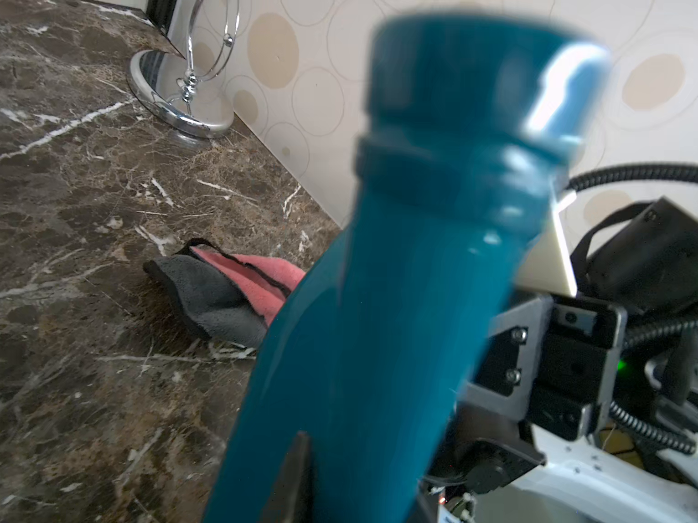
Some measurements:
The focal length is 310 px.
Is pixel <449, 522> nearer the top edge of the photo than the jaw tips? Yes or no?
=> no
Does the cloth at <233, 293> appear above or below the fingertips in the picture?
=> above
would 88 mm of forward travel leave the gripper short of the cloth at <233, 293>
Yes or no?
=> yes
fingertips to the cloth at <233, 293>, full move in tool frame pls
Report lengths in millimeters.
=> left 110, down 74, forward 212
